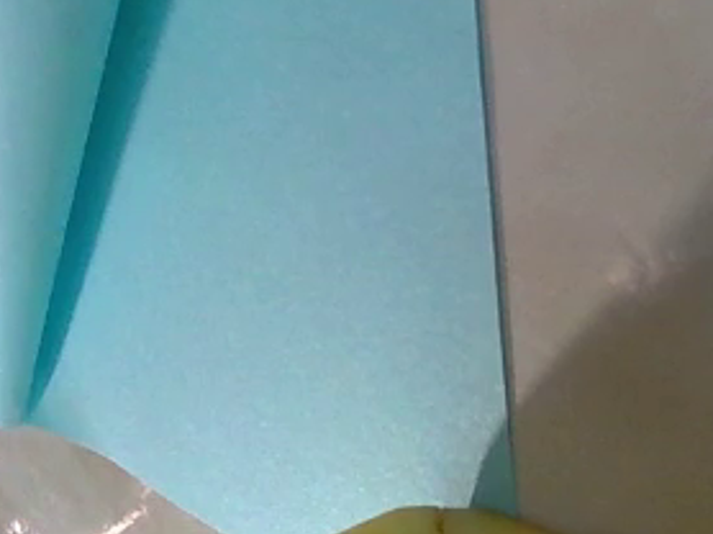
Prompt: Is point 403,409 nearer to the camera than point 234,378, or the other way round?
Response: point 403,409

Prompt: Work out how far point 119,60 is from point 627,39. Roughly is fine.
Response: roughly 6 centimetres

Prompt: How far are point 296,227 and point 562,335 from each other? Roughly is fine.
Response: roughly 3 centimetres

Prompt: in the picture how much farther away point 119,60 is than point 562,335
Roughly is fine.
Response: roughly 3 centimetres

